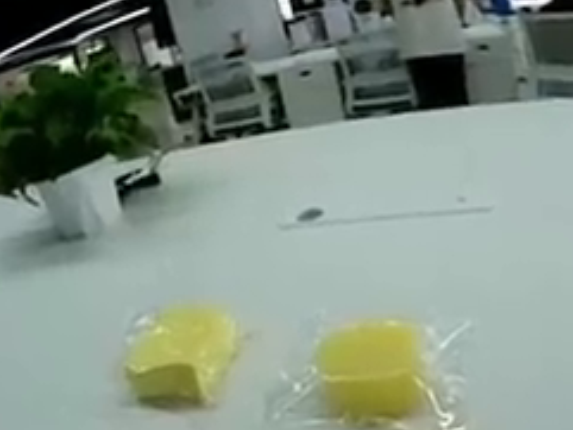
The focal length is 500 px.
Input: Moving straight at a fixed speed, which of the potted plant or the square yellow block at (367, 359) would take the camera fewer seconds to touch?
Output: the square yellow block
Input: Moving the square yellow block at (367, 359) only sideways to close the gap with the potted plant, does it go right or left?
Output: left
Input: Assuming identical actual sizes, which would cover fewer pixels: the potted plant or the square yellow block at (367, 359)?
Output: the potted plant
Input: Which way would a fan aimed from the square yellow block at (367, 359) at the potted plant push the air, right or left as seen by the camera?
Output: left
